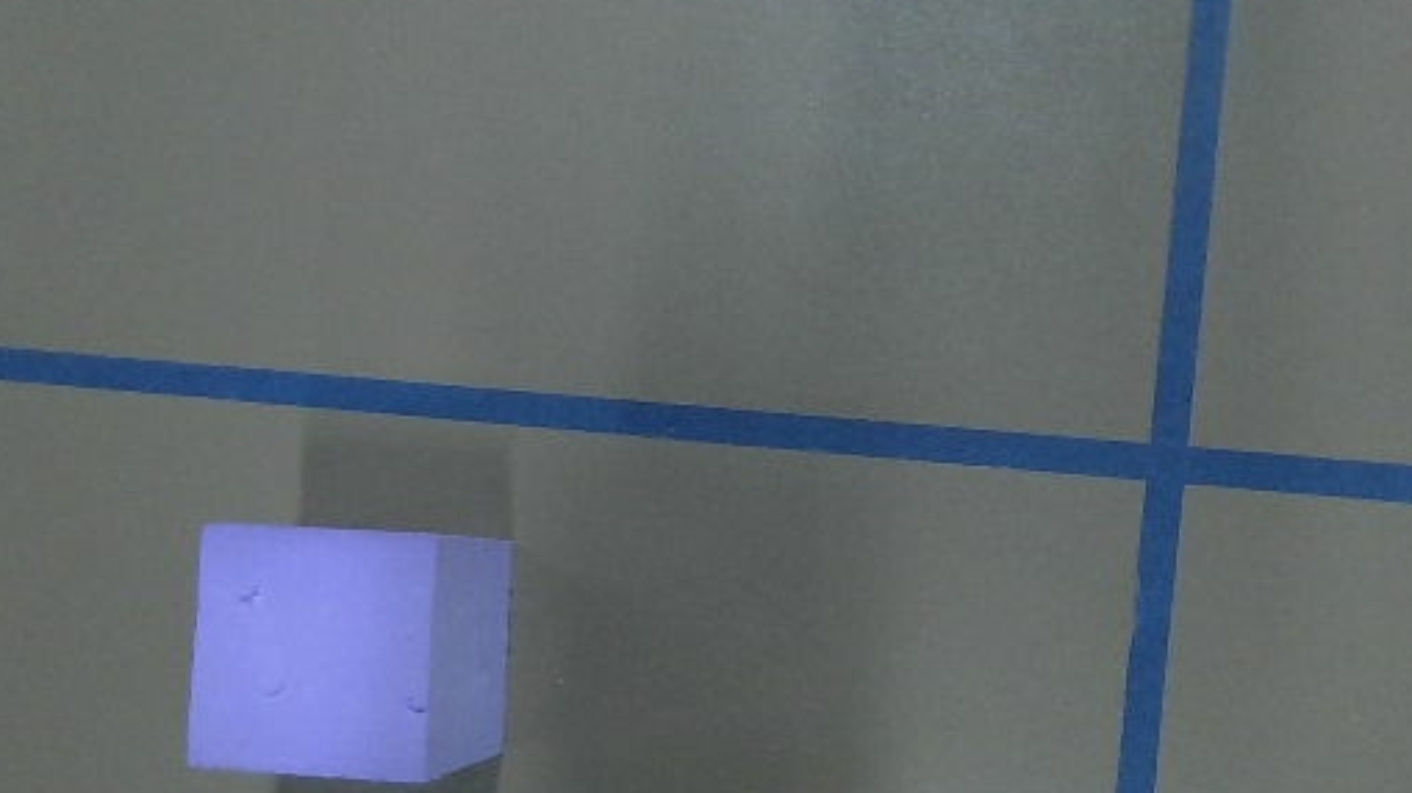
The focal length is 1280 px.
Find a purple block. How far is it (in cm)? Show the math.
Location: (348, 647)
Edges: (196, 646), (506, 662)
Size in the image = √((506 - 196)² + (662 - 646)²) = 310 px
True size ≈ 8.3 cm
Distance = focal length × true size / size in the image = 1280 × 8.3 / 310 = 34.3 cm
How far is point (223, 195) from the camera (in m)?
0.391
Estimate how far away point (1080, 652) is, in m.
0.355
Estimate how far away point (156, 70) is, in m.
0.395
